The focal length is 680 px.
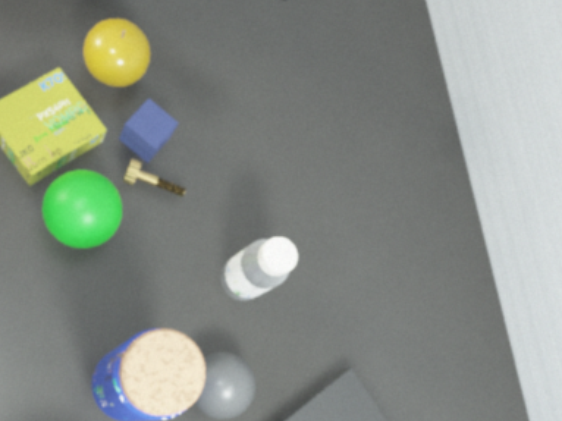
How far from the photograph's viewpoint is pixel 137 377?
0.444m

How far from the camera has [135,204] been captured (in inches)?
24.77

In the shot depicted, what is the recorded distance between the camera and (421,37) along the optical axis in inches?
32.47

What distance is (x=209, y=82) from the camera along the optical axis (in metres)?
0.698

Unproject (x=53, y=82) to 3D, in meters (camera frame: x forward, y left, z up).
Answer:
(0.603, 0.204, 0.114)

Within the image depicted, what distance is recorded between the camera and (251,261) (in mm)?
575

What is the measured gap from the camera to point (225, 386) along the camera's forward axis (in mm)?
554

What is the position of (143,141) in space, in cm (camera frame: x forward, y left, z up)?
(61.8, 12.6, 6.3)

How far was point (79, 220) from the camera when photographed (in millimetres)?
543

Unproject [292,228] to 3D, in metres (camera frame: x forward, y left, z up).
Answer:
(0.685, -0.011, -0.018)

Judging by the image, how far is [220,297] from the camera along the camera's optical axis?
634 mm

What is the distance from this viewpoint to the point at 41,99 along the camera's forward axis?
0.595 meters
